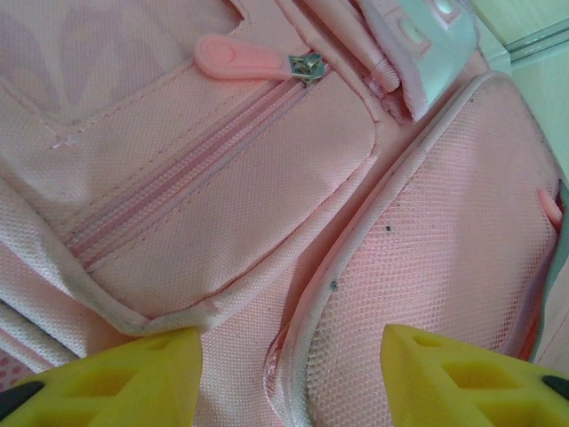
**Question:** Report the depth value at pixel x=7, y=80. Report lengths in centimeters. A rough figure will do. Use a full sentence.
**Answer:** The z-distance from the camera to pixel x=7, y=80 is 8 centimeters.

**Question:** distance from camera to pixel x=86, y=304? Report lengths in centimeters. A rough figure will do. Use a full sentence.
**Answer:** The distance between the lens and pixel x=86, y=304 is 8 centimeters.

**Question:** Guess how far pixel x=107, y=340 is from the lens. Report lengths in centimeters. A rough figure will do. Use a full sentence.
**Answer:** The estimated depth of pixel x=107, y=340 from the camera is 8 centimeters.

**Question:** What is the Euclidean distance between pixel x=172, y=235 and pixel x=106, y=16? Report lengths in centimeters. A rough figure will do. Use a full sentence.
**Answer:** Pixel x=172, y=235 and pixel x=106, y=16 sit about 6 centimeters from each other.

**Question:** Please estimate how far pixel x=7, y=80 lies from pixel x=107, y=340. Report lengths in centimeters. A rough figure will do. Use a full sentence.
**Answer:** The Euclidean distance from pixel x=7, y=80 to pixel x=107, y=340 measures 7 centimeters.

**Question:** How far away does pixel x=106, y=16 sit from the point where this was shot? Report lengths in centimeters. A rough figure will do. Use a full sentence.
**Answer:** The camera sees pixel x=106, y=16 at a depth of 10 centimeters.

